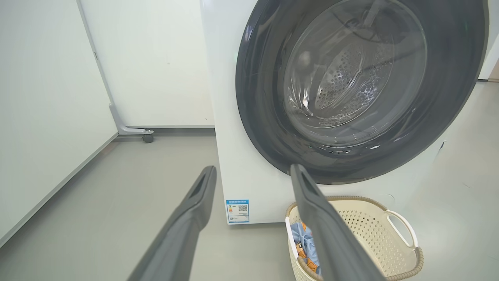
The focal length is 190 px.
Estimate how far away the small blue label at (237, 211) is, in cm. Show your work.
Real span ≈ 6.4 cm
Opposite edges: (226, 212), (248, 211)
Span in pixels = √((248 - 226)² + (212 - 211)²) = 22 px
Distance = focal length · real span / span in pixels = 190 · 6.4 / 22 = 55.3 cm
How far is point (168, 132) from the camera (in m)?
1.198
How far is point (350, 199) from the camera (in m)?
0.543
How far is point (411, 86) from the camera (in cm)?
39.7
